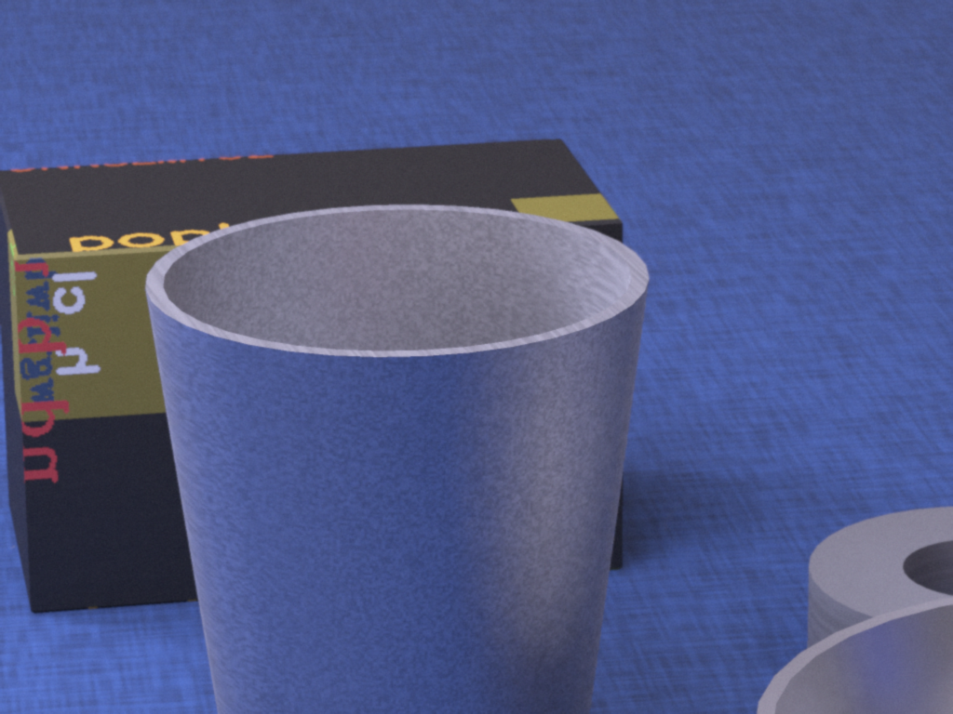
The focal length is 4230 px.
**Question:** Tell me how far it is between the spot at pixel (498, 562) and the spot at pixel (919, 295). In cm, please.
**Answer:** roughly 36.0 cm

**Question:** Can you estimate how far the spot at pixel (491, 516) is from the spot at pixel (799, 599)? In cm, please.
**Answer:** roughly 17.0 cm

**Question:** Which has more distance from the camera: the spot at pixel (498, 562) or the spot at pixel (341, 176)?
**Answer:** the spot at pixel (341, 176)

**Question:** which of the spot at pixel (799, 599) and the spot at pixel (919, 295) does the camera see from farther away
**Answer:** the spot at pixel (919, 295)

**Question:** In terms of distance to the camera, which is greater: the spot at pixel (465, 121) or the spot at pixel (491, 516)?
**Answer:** the spot at pixel (465, 121)

